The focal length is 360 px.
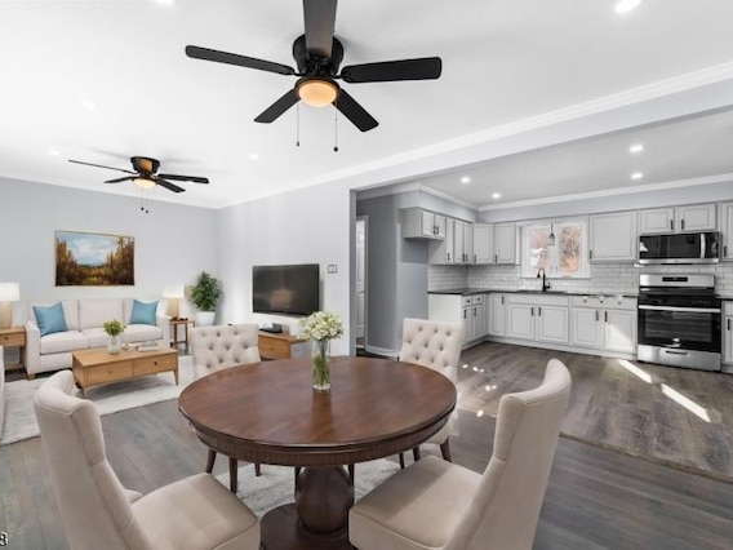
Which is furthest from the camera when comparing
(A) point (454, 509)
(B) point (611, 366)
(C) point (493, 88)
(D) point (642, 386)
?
(B) point (611, 366)

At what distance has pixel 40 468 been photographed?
7.55 feet

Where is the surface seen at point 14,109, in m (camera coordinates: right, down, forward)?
(-3.00, -1.41, 2.94)

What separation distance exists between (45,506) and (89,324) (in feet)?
13.5

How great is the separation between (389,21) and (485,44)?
63cm

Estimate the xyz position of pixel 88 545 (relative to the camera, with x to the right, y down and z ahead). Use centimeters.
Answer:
(-77, 74, 96)

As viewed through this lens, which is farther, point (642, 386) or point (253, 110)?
point (642, 386)

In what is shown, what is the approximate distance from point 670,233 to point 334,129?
513 centimetres

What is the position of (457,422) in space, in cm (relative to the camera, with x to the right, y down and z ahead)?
(79, 129, 320)

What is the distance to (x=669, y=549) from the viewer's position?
5.82ft

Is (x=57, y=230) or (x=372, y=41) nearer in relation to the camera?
(x=372, y=41)

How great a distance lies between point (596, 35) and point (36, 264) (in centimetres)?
688

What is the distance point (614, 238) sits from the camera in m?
5.83

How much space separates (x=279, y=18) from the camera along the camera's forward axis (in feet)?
6.53

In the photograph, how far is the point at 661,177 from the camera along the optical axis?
16.8 feet

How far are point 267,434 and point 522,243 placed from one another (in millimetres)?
6668

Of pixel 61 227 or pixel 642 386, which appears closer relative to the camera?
pixel 642 386

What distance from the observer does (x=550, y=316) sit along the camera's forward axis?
6174mm

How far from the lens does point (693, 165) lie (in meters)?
4.61

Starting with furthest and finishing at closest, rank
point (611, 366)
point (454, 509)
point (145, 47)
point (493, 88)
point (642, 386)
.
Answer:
point (611, 366) → point (642, 386) → point (493, 88) → point (145, 47) → point (454, 509)

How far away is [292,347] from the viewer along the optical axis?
4.79 meters

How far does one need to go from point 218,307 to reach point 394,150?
4.81 meters

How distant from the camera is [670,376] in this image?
468cm
